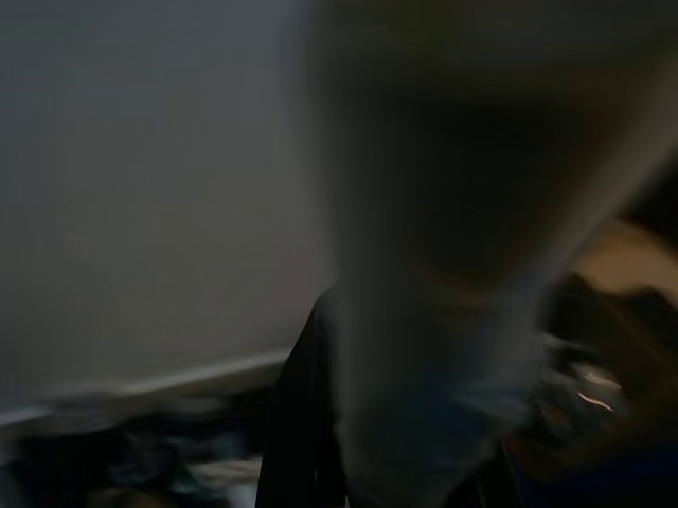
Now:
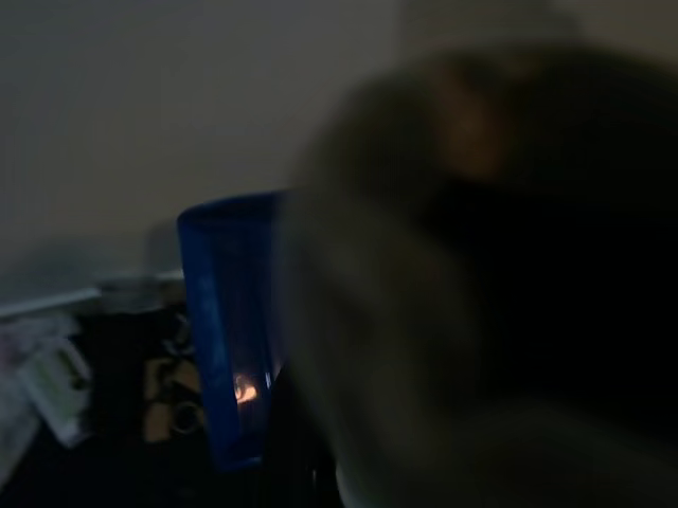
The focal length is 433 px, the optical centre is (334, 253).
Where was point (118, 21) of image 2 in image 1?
[184, 151]
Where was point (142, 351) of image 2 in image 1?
[93, 480]
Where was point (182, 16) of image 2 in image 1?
[241, 151]
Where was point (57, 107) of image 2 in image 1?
[94, 220]
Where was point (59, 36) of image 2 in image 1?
[125, 160]
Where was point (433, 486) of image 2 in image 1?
on the gripper
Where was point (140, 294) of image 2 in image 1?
[99, 410]
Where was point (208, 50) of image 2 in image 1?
[253, 179]
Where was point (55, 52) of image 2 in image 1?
[115, 172]
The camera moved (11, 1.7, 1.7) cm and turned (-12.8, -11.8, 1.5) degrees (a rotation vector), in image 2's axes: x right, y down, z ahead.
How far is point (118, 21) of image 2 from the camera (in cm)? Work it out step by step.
Same point in image 1: (184, 151)
Lens distortion: small
Corrected for the turn = (184, 151) rotated by (12.8, 11.8, -1.5) degrees = (267, 52)
Parallax in x = 267 - 118 = 149 px
Pixels from centre = 267 - 334 = -67 px
Depth = (focal length * move right - pixels from centre * move ahead) / parallax = (433 * 11 - (-67) * 1.7) / 149 = (4763 - (-113.9)) / 149 = 4876.9 / 149 = 32.7 cm
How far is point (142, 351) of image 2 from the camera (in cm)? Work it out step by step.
Same point in image 1: (93, 480)
Lens distortion: small
Corrected for the turn = (93, 480) rotated by (12.8, 11.8, -1.5) degrees = (217, 359)
Parallax in x = 217 - 142 = 75 px
Pixels from centre = 217 - 334 = -117 px
Depth = (focal length * move right - pixels from centre * move ahead) / parallax = (433 * 11 - (-117) * 1.7) / 75 = (4763 - (-198.9)) / 75 = 4961.9 / 75 = 66.2 cm
